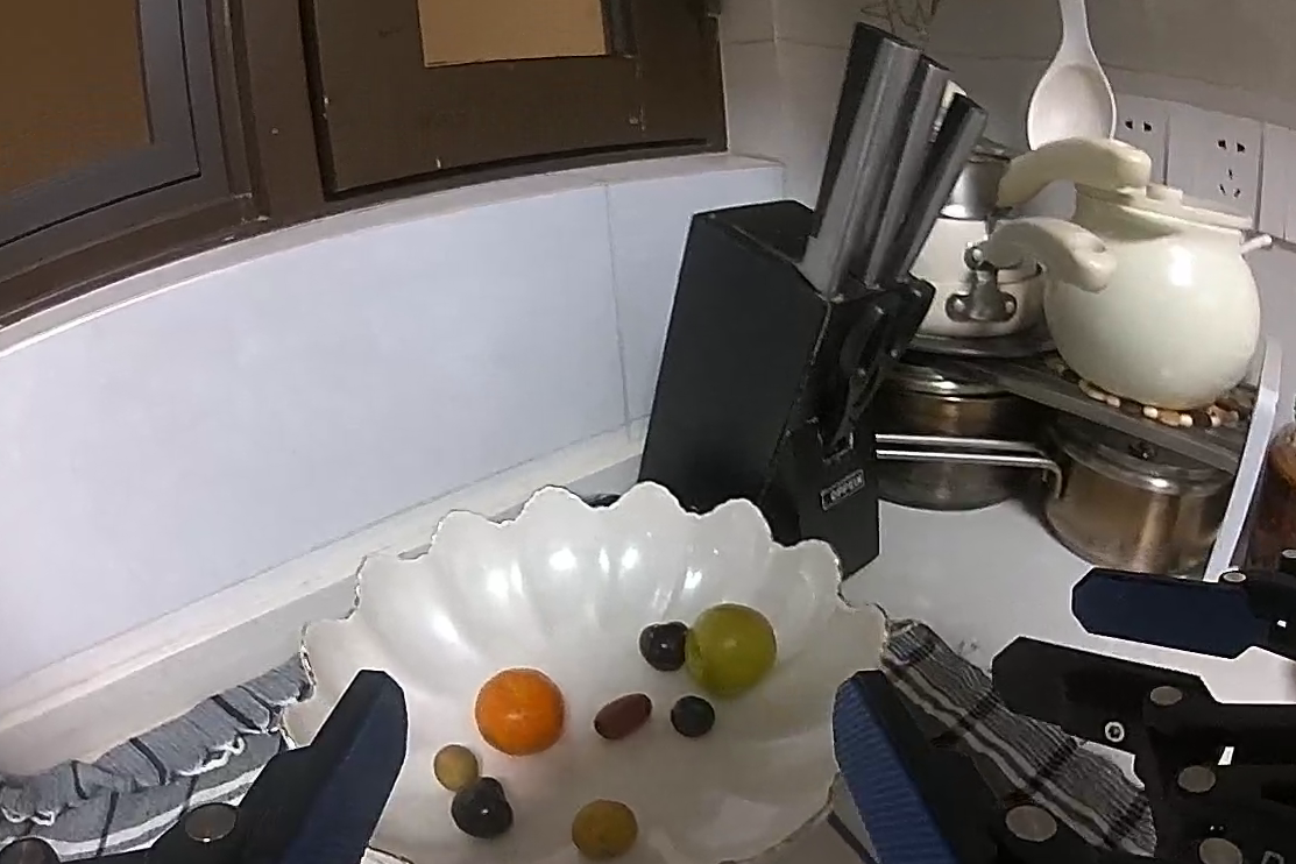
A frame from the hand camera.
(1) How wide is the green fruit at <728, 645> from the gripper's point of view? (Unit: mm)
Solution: approx. 47 mm
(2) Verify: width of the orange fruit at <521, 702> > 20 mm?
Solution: yes
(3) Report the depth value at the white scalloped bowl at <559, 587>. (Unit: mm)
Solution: approx. 436 mm
